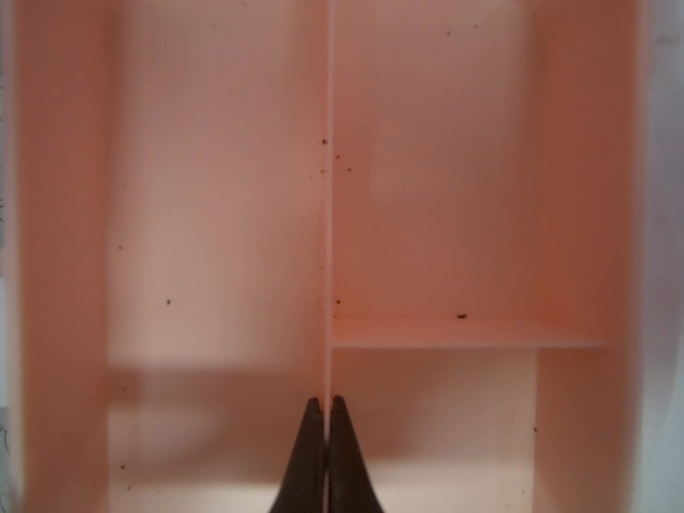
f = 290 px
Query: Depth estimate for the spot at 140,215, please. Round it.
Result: Maybe 4 inches.
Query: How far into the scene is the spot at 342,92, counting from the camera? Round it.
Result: Roughly 4 inches.
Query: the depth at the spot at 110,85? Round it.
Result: Close to 3 inches.
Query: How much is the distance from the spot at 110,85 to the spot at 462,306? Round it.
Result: Best guess: 5 inches.
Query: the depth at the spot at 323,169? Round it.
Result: Approximately 4 inches.
